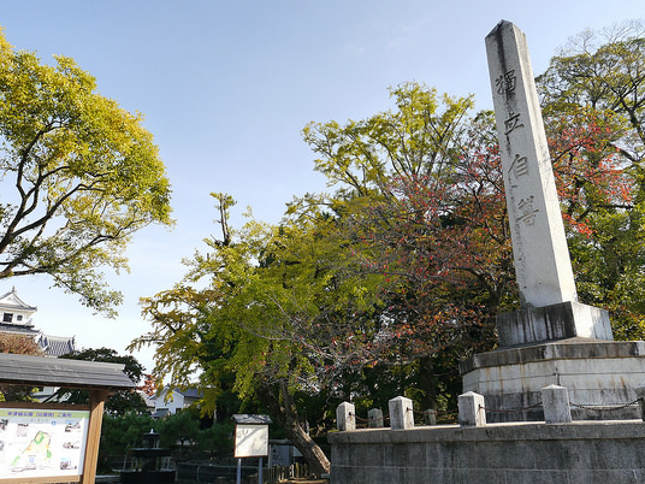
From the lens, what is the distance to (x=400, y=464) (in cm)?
861

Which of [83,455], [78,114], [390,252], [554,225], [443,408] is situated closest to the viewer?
[83,455]

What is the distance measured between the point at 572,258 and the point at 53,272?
1572 cm

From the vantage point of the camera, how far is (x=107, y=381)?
792 cm

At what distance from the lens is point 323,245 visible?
46.7ft

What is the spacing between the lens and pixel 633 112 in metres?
18.1

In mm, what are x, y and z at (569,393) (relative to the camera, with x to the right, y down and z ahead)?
(4164, 2544, 7878)

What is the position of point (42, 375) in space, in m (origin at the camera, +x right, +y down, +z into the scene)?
(-4.47, 2.12, 7.30)

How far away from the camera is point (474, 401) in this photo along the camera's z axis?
26.0 ft

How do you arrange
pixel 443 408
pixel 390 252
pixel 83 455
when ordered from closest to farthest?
pixel 83 455, pixel 390 252, pixel 443 408

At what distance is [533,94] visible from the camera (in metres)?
10.6

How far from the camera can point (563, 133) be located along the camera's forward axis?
1260 centimetres

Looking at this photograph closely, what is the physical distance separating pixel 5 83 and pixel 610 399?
47.2 feet

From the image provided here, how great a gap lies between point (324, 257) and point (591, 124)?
28.0 ft

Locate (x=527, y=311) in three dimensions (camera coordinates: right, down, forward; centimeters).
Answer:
(410, 138, 931)

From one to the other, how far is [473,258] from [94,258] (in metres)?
11.7

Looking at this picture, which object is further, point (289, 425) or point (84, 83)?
point (289, 425)

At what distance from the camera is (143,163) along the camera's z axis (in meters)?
12.8

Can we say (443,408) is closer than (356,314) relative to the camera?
No

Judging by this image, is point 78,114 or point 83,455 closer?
point 83,455

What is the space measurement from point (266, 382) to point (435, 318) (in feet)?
16.4

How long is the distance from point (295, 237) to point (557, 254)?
7975 millimetres

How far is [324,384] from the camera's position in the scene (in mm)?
13112
